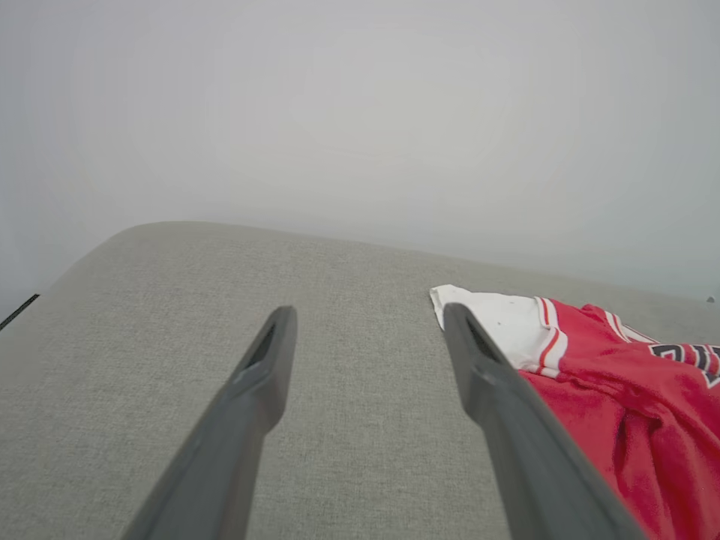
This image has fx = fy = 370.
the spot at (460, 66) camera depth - 471 millimetres
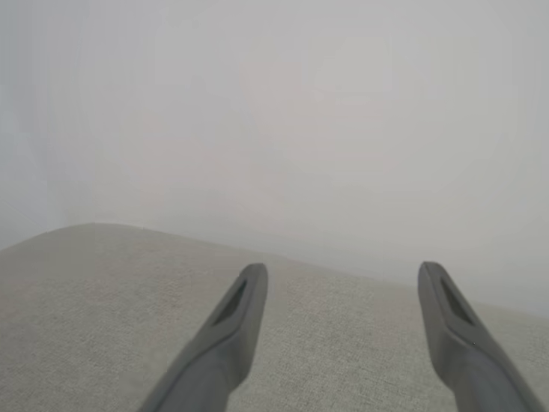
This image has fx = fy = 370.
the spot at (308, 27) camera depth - 478 millimetres
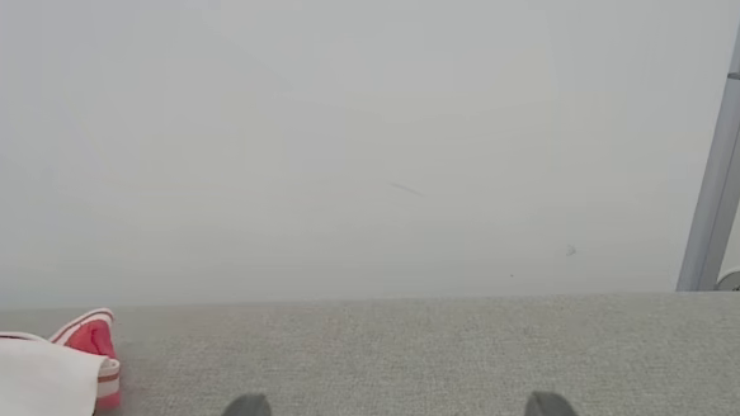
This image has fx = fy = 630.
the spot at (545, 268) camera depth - 594 millimetres
